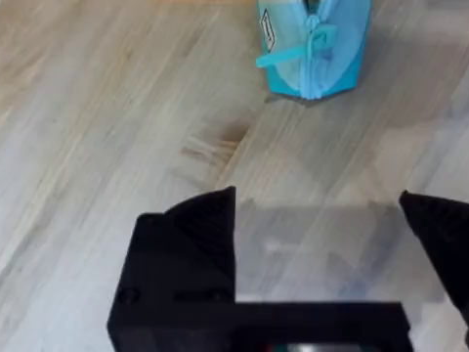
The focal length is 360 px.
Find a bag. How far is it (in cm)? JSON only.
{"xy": [315, 32], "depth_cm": 23.8}
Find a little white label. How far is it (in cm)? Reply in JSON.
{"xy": [265, 22], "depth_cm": 29.5}
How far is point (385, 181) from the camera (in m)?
0.30
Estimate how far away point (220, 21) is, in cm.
35.1
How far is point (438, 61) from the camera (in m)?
0.31
